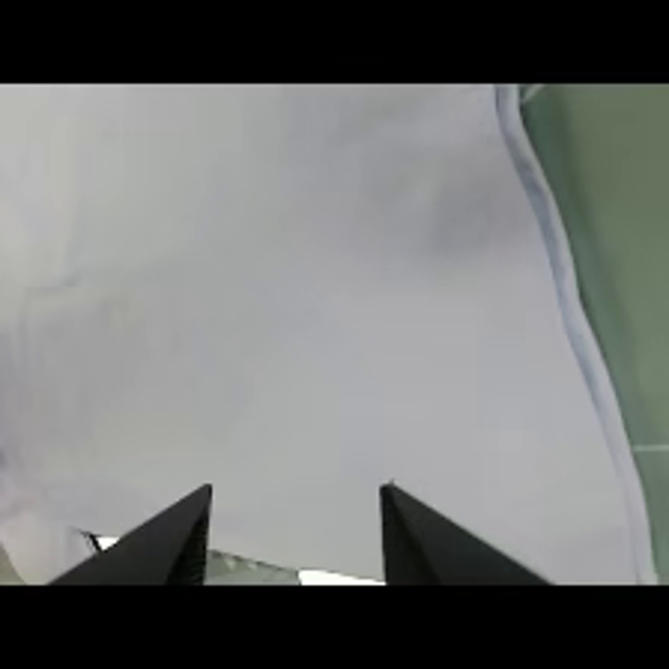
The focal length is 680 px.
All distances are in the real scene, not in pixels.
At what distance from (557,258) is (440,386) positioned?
69mm

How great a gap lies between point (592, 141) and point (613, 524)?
12.8 centimetres

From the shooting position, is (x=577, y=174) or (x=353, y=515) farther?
(x=353, y=515)

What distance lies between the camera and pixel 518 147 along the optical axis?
21.9 centimetres

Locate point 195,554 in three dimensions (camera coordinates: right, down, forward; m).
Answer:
(-0.024, 0.046, 0.173)

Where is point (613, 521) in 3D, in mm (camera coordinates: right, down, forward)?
(112, 52, 239)

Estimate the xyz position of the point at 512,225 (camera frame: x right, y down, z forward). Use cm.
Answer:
(7.4, -4.9, 22.9)

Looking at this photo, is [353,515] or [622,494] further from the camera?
[353,515]

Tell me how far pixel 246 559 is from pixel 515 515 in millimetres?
178

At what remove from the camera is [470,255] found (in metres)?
0.243

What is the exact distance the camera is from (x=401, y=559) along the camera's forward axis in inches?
6.85

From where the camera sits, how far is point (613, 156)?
0.665 ft

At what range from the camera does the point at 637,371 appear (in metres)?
0.219

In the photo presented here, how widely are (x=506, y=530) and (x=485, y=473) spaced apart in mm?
24

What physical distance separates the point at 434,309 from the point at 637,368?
7.3cm

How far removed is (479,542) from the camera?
15.4 centimetres

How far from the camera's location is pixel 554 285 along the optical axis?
8.93 inches

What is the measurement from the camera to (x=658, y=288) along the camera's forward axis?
207 mm

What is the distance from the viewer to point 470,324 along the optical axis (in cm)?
25.2

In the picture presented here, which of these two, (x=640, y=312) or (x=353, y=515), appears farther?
(x=353, y=515)

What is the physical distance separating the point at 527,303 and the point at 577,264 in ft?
0.071
